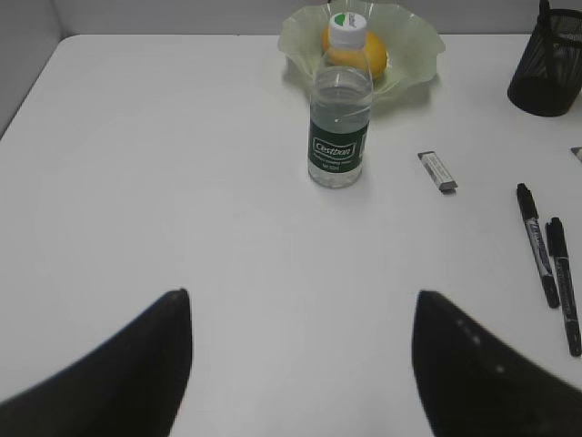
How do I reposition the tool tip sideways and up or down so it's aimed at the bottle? right by 4.1 cm / up by 2.4 cm
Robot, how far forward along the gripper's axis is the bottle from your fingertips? about 30.7 cm
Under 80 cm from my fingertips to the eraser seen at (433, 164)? yep
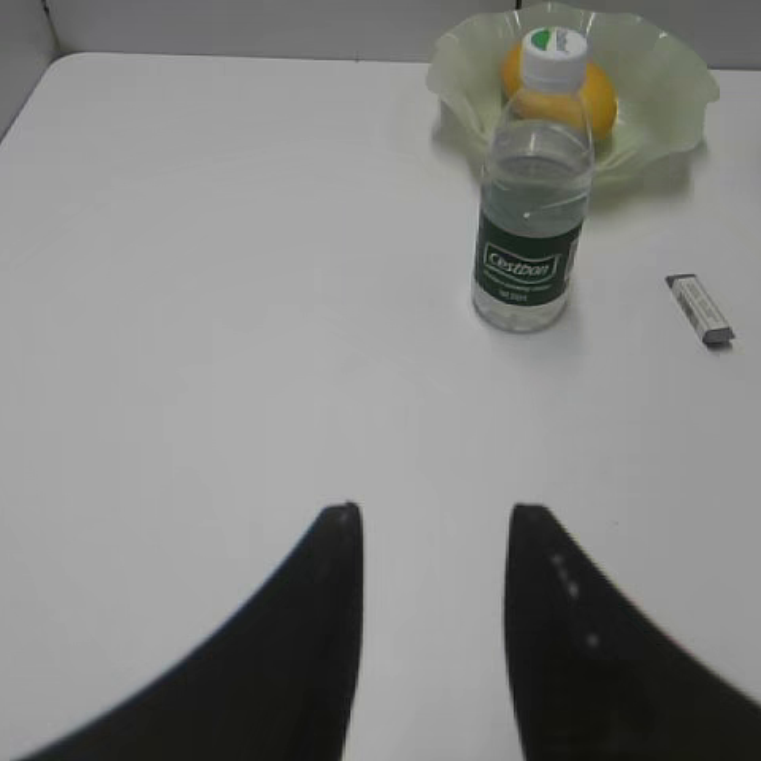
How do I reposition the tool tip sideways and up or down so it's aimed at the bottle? right by 5.8 cm / up by 2.5 cm
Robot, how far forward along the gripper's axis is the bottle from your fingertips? about 30.2 cm
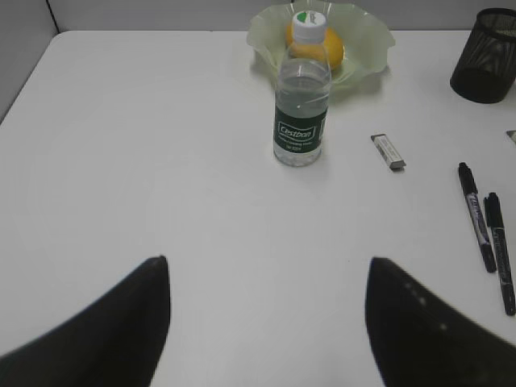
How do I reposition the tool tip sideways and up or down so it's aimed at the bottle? right by 4.1 cm / up by 2.2 cm
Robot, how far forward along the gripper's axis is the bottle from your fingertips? about 30.7 cm
